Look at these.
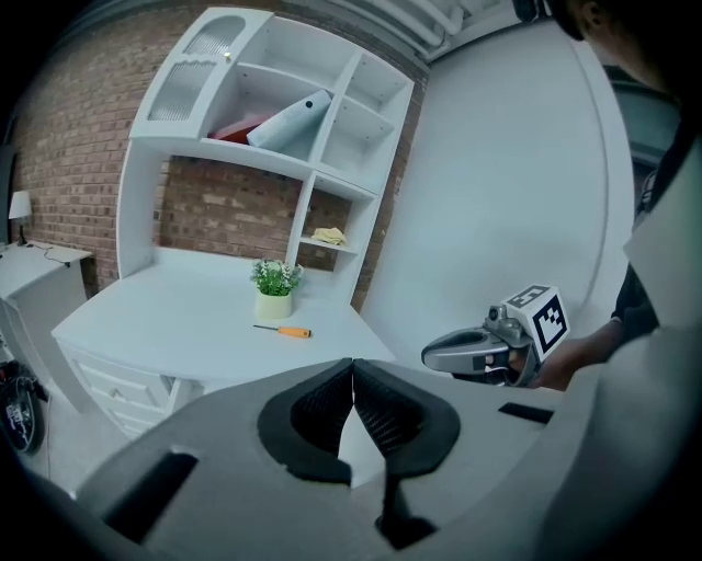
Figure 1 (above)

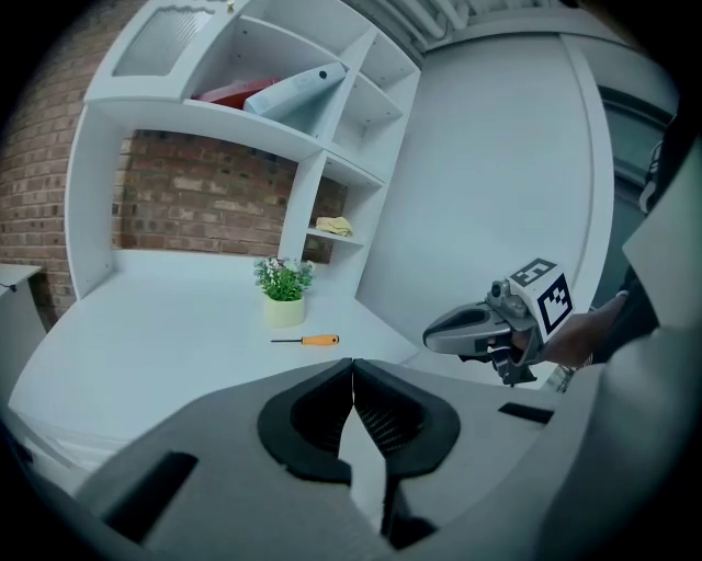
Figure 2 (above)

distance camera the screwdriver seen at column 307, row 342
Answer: 15.2 in
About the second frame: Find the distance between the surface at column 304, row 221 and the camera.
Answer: 19.0 in
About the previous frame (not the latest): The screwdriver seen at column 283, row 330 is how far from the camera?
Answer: 17.6 in
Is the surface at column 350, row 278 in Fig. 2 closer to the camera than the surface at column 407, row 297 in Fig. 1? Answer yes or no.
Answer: yes
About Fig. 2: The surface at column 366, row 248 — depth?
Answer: 26.6 in
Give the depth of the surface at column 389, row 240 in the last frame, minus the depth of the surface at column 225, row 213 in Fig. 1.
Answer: 13.0 in
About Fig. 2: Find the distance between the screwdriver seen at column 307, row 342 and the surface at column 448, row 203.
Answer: 33.5 in
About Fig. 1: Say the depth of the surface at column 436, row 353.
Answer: 7.0 in
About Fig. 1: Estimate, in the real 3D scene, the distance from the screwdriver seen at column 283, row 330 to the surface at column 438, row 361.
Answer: 16.1 in
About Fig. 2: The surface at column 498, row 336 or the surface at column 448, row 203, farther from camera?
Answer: the surface at column 448, row 203
